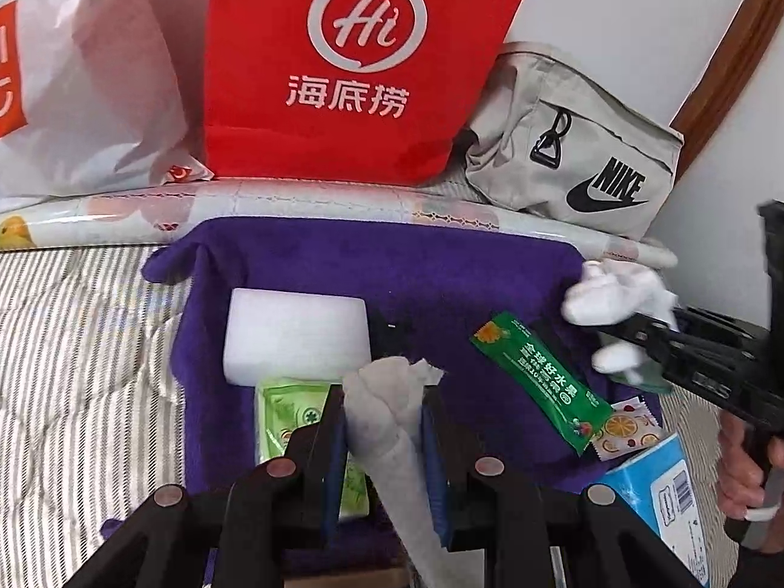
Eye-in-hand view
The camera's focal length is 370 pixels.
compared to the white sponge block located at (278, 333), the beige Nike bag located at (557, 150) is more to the right in this shot.
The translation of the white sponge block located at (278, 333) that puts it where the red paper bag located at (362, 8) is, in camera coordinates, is 4.2 centimetres to the right, 21.8 centimetres up and 0.2 centimetres forward.
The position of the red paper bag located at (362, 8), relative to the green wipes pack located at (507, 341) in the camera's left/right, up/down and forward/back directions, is 10.9 centimetres to the left, 23.1 centimetres up and 7.6 centimetres back.
